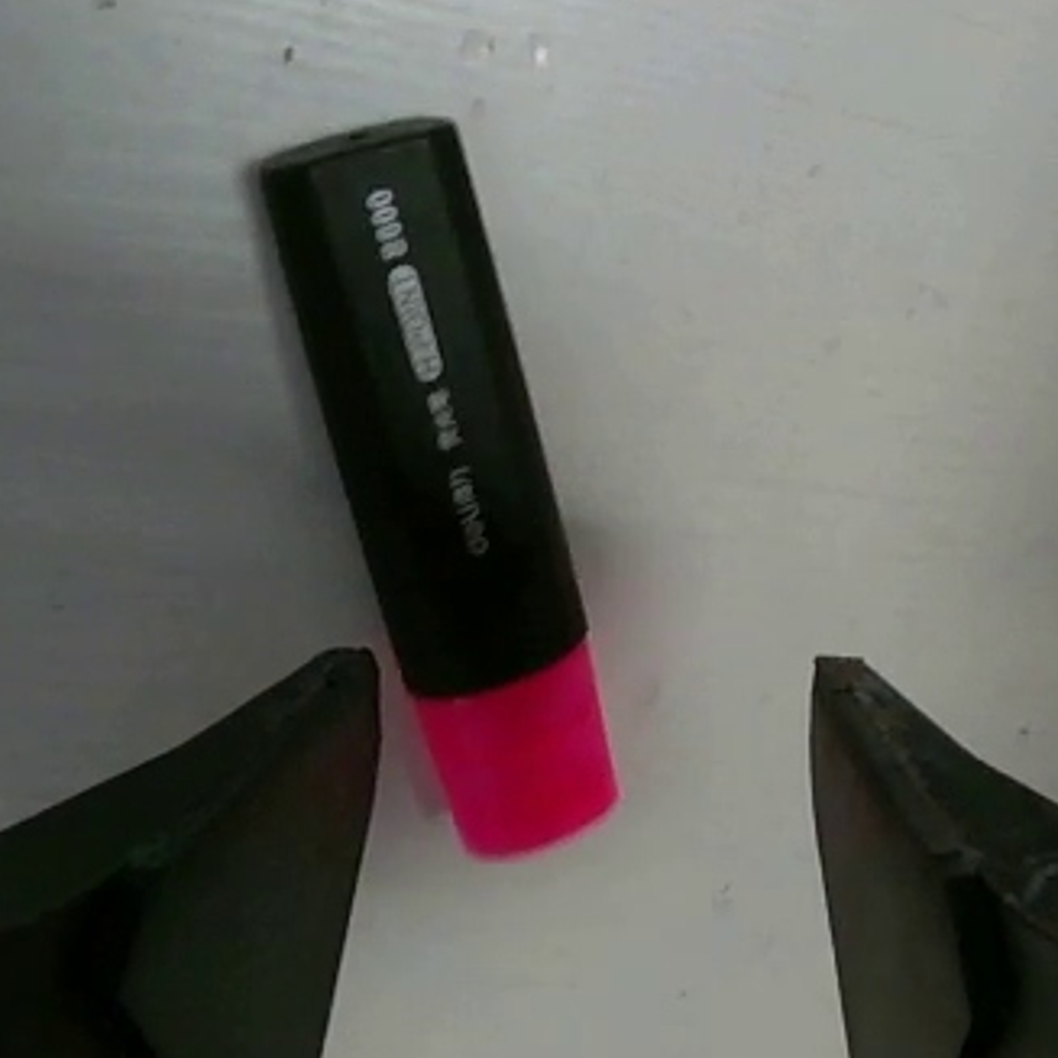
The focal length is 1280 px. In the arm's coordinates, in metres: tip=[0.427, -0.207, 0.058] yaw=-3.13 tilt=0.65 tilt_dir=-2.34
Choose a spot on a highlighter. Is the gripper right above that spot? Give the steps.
Highlighter: at (370, 205)
Where the gripper would land: (511, 597)
Offset right in the image: about -0.013 m
Offset up in the image: about 0.052 m
Image right, in the arm's axes = (cos(yaw), sin(yaw)) = (cos(-3.13), sin(-3.13)) = (-1.000, -0.012)
Image up, in the arm's axes = (-sin(yaw), cos(yaw)) = (0.012, -1.000)
Move = offset right * image right + offset up * image up = -0.013 * (-1.000, -0.012) + 0.052 * (0.012, -1.000) = (0.014, -0.052) m
Target = tip + move = (0.427, -0.207) + (0.014, -0.052) = (0.441, -0.259) m
Length of the move = sqrt(0.014^2 + (-0.052)^2) = 0.054 m
Lined up (within 0.02 m)? 0.054 >= 0.02, so no
